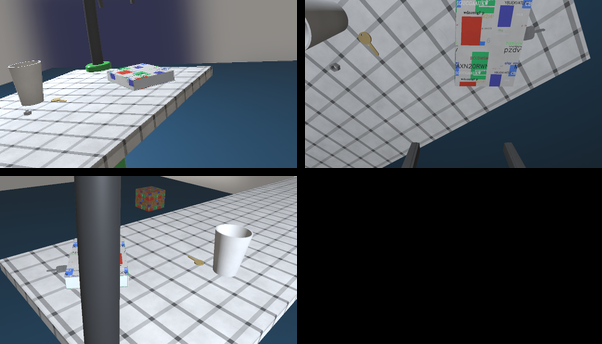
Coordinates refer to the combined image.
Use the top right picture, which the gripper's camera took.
Report fingertip-to-cup range. I need it in metres. Number only.
0.258
How far off is the nut from whoever took this picture? I need it in metres. Number only.
0.326
my fingertips and the key @ [531, 32], less than 0.1 m apart? Return a boolean.
false
left or right of the jaws: the nut
left
